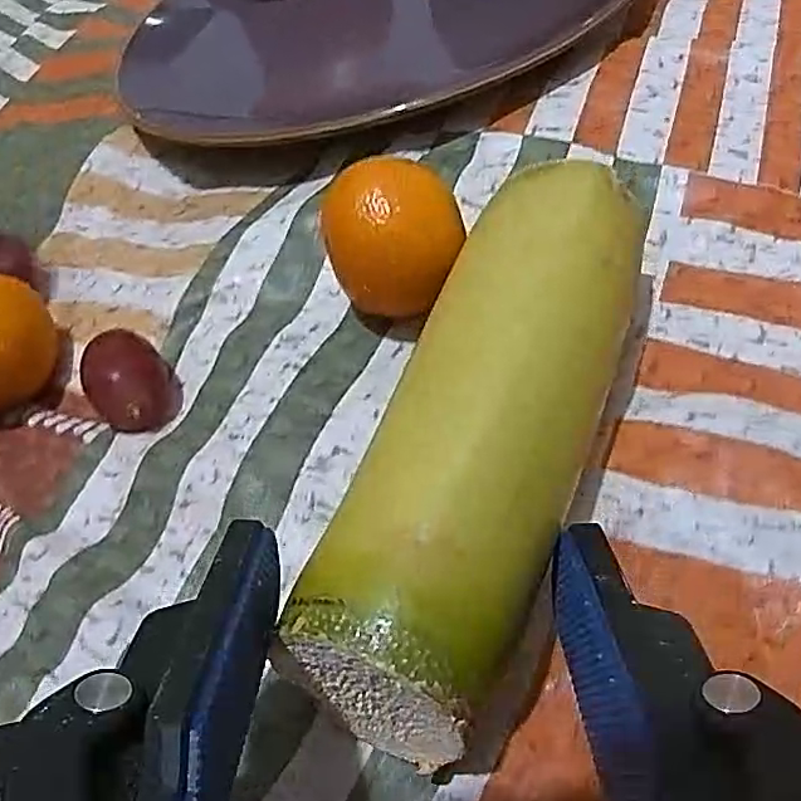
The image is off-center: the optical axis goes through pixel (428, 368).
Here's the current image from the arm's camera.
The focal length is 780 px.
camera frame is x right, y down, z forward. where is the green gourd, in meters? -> (0.009, 0.012, 0.110)
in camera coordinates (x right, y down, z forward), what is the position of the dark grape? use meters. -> (-0.062, 0.004, 0.161)
